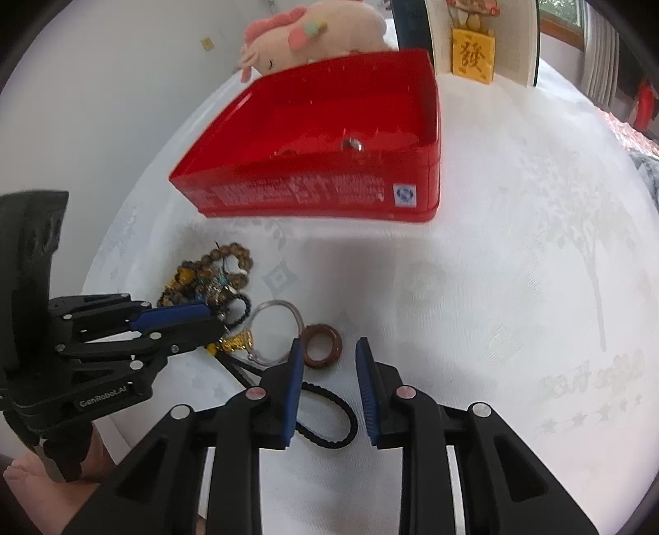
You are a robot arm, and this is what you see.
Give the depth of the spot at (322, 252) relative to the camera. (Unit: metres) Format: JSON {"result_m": 0.190}
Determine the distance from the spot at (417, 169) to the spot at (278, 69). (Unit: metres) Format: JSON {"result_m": 0.436}
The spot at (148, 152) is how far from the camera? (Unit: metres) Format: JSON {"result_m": 0.457}
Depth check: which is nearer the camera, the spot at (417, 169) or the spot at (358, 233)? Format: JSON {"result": "spot at (417, 169)"}
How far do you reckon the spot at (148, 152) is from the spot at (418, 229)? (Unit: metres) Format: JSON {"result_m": 0.666}
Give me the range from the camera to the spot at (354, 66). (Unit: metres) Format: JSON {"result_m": 0.240}
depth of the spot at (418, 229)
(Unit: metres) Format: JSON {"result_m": 0.174}
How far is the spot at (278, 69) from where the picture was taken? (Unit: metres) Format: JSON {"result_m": 0.354}
